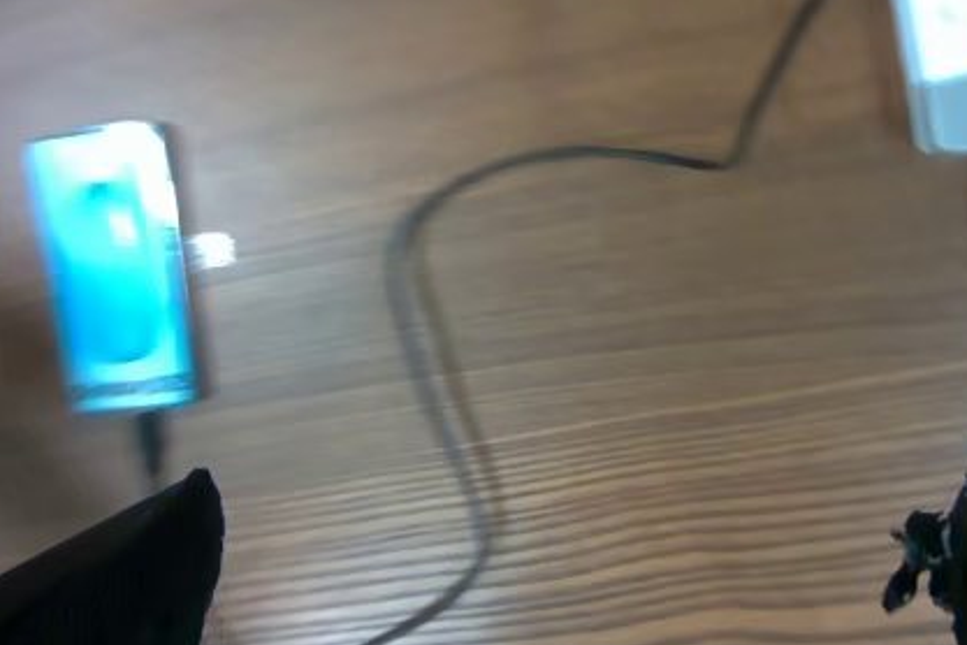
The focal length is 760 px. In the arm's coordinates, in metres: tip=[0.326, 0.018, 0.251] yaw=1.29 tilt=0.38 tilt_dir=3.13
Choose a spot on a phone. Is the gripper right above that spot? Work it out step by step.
Phone: at (105, 196)
Where the gripper would land: (645, 283)
Gap right in the picture ≈ -0.273 m
Gap up in the picture ≈ 0.039 m
Picture right, in the arm's axes = (cos(yaw), sin(yaw)) = (cos(1.29), sin(1.29)) = (0.277, 0.961)
Picture up, in the arm's axes = (-sin(yaw), cos(yaw)) = (-0.961, 0.277)
Move = gap right · picture right + gap up · picture up = -0.273 · (0.277, 0.961) + 0.039 · (-0.961, 0.277) = (-0.113, -0.252) m
Goal = tip + move = (0.326, 0.018) + (-0.113, -0.252) = (0.213, -0.234) m
Distance to move = √((-0.113)² + (-0.252)²) = 0.276 m
Lined up (within 0.02 m)? 0.276 ≥ 0.02, so no
